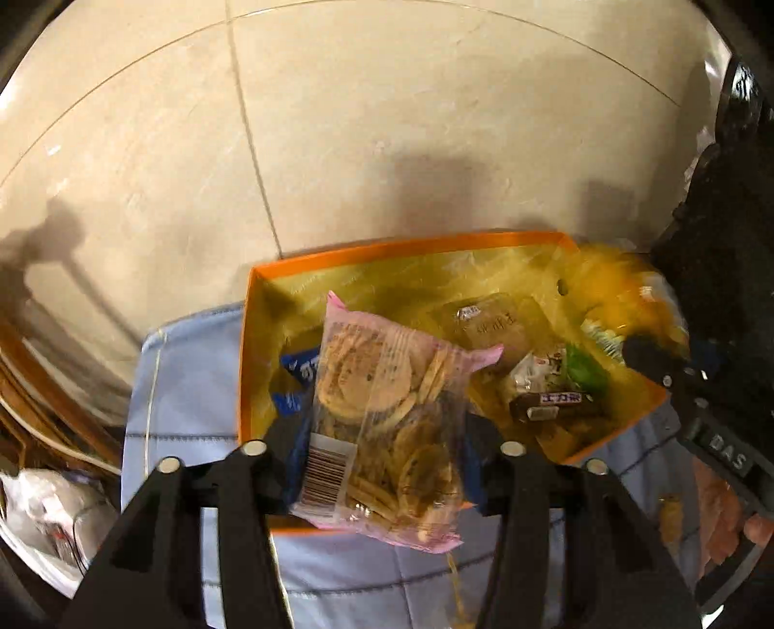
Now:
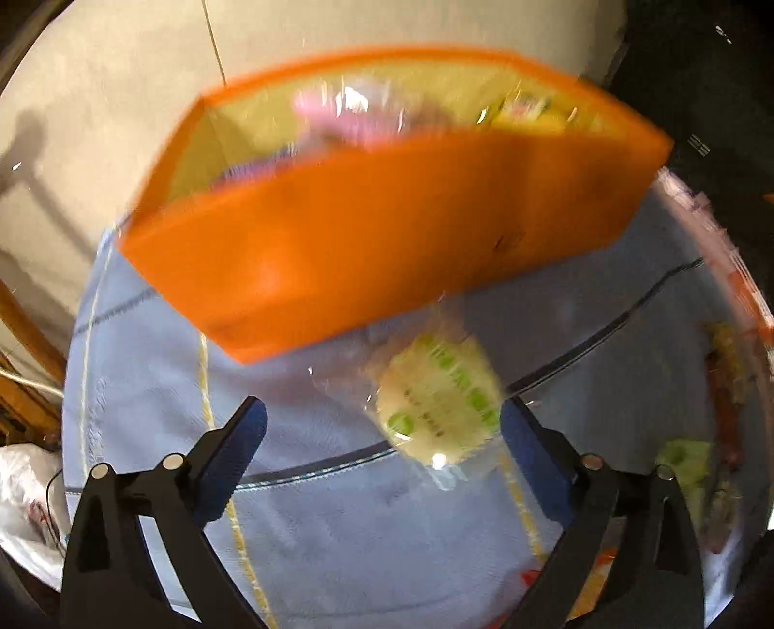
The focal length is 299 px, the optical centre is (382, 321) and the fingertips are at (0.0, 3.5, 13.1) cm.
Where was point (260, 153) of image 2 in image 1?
[307, 319]
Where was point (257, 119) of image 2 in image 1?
[306, 293]
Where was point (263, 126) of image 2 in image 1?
[311, 299]
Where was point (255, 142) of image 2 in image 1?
[304, 311]
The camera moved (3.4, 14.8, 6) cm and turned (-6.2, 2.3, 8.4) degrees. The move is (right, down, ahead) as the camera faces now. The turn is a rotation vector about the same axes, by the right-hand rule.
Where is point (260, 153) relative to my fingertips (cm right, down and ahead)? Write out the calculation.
In image 1: (307, 319)
Lens distortion: too large to triangulate
Depth ≈ 24.6 cm
Right of the camera ≈ -12.2 cm
Down from the camera ≈ -16.8 cm
Offset = (right, down, depth) - fingertips = (-12.2, -16.8, 24.6) - (0.0, 3.5, 13.1) = (-12.2, -20.3, 11.5) cm
If I closed now, would that point be between the fingertips? no
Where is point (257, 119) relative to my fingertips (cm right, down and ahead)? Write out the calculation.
In image 1: (306, 293)
Lens distortion: too large to triangulate
Depth ≈ 21.7 cm
Right of the camera ≈ -11.9 cm
Down from the camera ≈ -19.2 cm
Offset = (right, down, depth) - fingertips = (-11.9, -19.2, 21.7) - (0.0, 3.5, 13.1) = (-11.9, -22.7, 8.6) cm
If I closed now, would that point be between the fingertips? no
